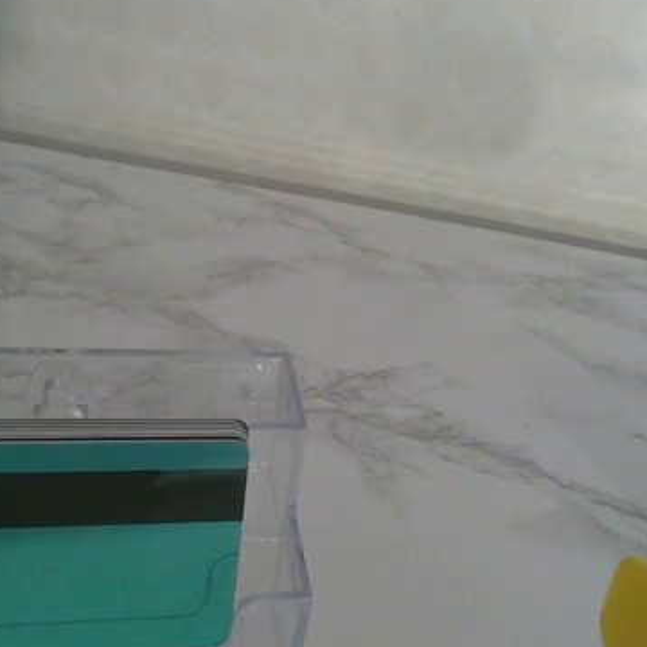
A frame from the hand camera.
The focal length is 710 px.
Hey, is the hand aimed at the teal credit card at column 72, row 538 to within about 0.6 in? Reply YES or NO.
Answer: NO.
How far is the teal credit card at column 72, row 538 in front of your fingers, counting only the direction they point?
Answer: Roughly 2.6 cm.
